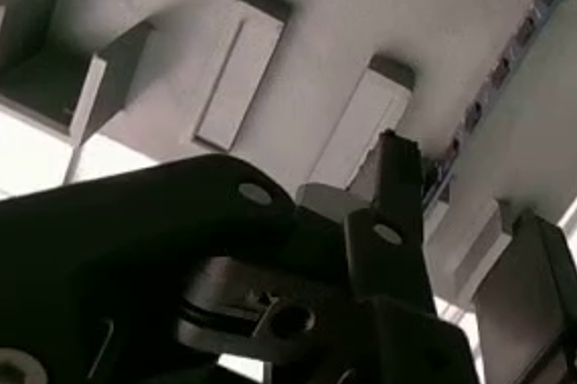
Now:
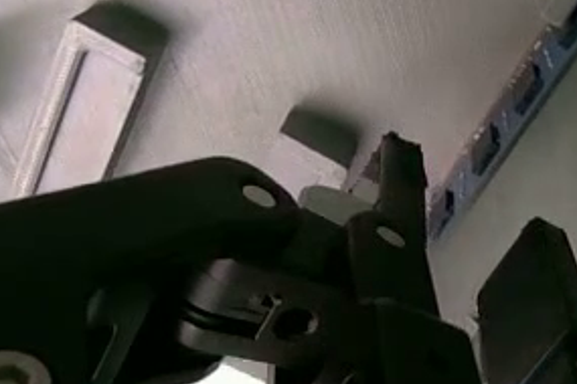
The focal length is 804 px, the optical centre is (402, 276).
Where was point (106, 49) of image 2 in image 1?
[257, 18]
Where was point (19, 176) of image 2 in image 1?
[194, 109]
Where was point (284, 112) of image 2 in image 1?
[368, 57]
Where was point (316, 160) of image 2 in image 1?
[391, 86]
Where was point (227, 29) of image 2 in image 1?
[331, 4]
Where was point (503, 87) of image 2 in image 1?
[510, 34]
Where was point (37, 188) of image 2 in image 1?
[204, 114]
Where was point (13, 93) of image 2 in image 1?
[187, 52]
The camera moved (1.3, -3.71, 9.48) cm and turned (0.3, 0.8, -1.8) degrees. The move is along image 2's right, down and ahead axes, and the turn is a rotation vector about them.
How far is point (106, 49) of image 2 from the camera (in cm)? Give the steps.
In image 1: (257, 18)
Lens distortion: small
Corrected for the turn = (257, 18) rotated by (-0.3, -0.8, 1.8) degrees = (254, 17)
Disparity in x = 254 − 106 = 148 px
Pixels from centre = 254 − 402 = -148 px
Depth = (focal length × move right − pixels from centre × move ahead) ÷ disparity = (804 × 1.3 − (-148) × 9.48) ÷ 148 = (1045.2 − (-1403.04)) ÷ 148 = 2448.24 ÷ 148 = 16.5 cm
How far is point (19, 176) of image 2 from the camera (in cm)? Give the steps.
In image 1: (194, 109)
Lens distortion: small
Corrected for the turn = (194, 109) rotated by (-0.3, -0.8, 1.8) degrees = (188, 106)
Disparity in x = 188 − 19 = 169 px
Pixels from centre = 188 − 402 = -214 px
Depth = (focal length × move right − pixels from centre × move ahead) ÷ disparity = (804 × 1.3 − (-214) × 9.48) ÷ 169 = (1045.2 − (-2028.72)) ÷ 169 = 3073.92 ÷ 169 = 18.2 cm
